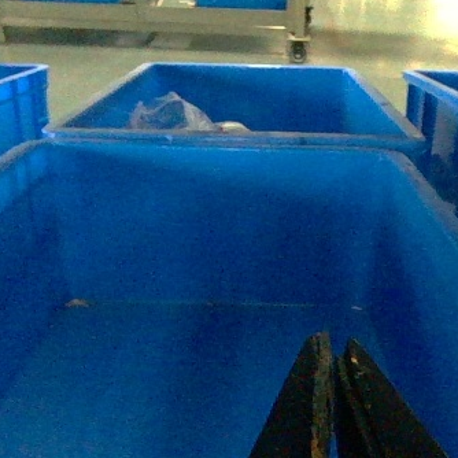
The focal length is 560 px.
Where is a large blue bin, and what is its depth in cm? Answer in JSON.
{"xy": [265, 92], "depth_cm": 90.7}
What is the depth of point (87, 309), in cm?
50.9
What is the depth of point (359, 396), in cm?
8.3
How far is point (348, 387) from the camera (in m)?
0.087
